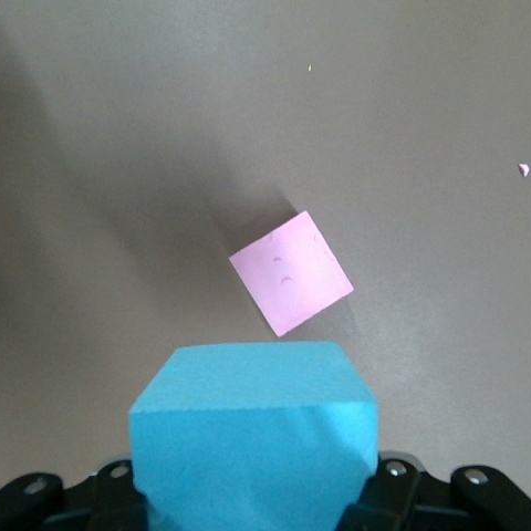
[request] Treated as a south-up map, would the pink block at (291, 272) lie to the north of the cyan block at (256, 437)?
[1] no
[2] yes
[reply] [1] no
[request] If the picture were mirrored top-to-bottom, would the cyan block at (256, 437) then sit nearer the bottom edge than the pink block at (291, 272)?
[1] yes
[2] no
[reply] [2] no
